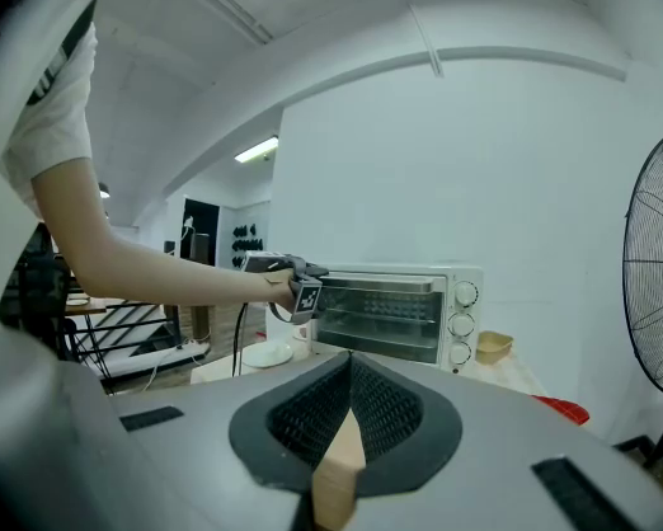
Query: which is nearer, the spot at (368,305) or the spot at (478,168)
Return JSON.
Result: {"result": "spot at (368,305)"}
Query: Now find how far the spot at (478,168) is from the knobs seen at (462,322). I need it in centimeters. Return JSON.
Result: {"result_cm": 63.2}
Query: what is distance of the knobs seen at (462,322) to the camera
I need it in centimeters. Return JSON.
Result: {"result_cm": 31.8}
